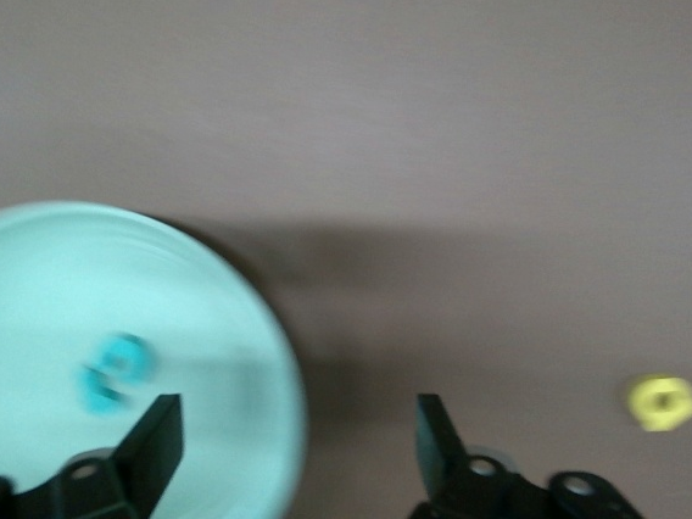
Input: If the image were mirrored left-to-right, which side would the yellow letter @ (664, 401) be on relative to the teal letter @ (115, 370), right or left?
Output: Left.
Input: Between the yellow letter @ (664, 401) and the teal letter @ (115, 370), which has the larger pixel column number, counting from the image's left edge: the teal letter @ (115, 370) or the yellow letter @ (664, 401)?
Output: The yellow letter.
